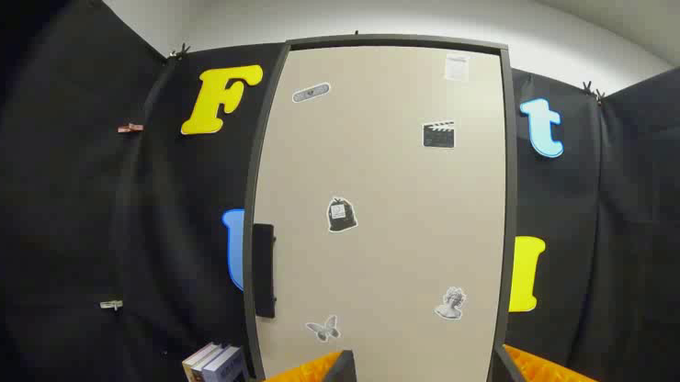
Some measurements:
Query: What is the Euclidean distance between pixel (542,78) and pixel (323,75)?
A: 104 centimeters B: 61 centimeters
Result: A
Query: How far apart, point to point, are pixel (593,24) and pixel (426,342)?
A: 197 centimeters B: 99 centimeters
Result: A
Query: Does pixel (426,342) appear deeper in the image than pixel (542,78)?
A: No B: Yes
Result: A
Query: What's the range from the camera to pixel (309,216)?
A: 43 centimeters B: 89 centimeters C: 185 centimeters
Result: A
Query: From where the camera stands, is pixel (668,241) or pixel (593,24) closer?
A: pixel (593,24) B: pixel (668,241)
Result: B
Query: Does pixel (561,224) fall at a range of less than 200 centimeters from the camera?
A: No B: Yes
Result: B
